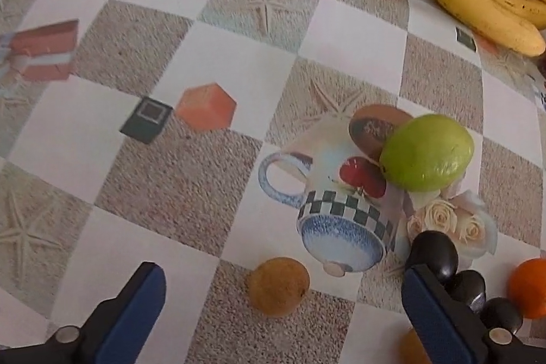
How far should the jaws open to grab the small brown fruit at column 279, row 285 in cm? About 2.7 cm across.
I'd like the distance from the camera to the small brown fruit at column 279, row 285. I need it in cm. Estimated at 12.7 cm.
